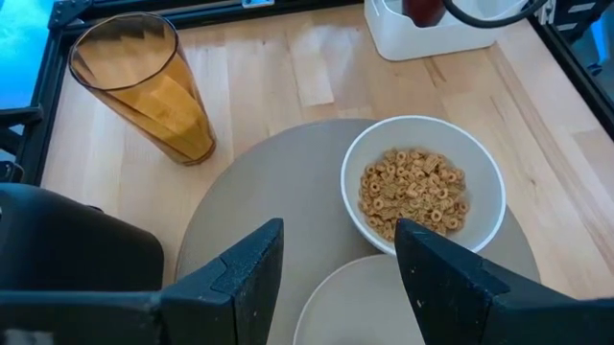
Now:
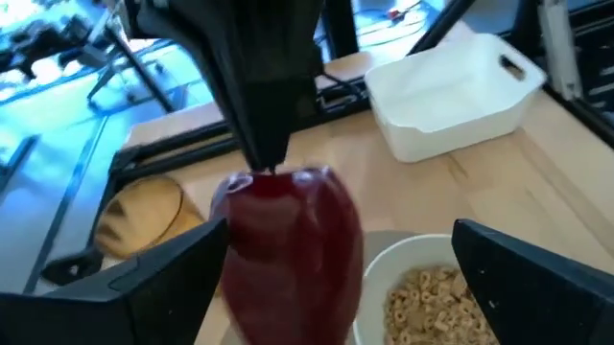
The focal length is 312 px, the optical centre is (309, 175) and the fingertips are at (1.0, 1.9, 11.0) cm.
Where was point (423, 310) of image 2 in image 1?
[397, 181]
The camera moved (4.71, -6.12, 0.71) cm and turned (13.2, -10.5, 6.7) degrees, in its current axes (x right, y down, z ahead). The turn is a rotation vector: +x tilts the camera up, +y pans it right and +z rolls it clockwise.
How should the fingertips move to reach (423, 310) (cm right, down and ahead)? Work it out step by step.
Same point in image 1: (397, 181)
Lens distortion: small
Without the rotation = (397, 181) rotated by (-13.2, 10.5, -6.7) degrees = (471, 243)
Shift in y = 243 - 310 = -67 px
Pixels from centre = 243 - 175 = 68 px
Depth = (focal length * move down - pixels from centre * move ahead) / shift = (312 * (-6.12) - 68 * 0.71) / (-67) = (-1909.44 - 48.28) / (-67) = -1957.72 / (-67) = 29.2 cm
Right of the camera = (x - centre x) * depth / focal length = (423 - 309) * 29.2 / 312 = 10.7 cm
Down from the camera = (y - centre y) * depth / focal length = (310 - 175) * 29.2 / 312 = 12.6 cm
From the fingertips = (right, down, depth) - fingertips = (10.7, 12.6, 29.2) - (1.0, 1.9, 11.0) = (9.7, 10.7, 18.2) cm
Between the fingers? no
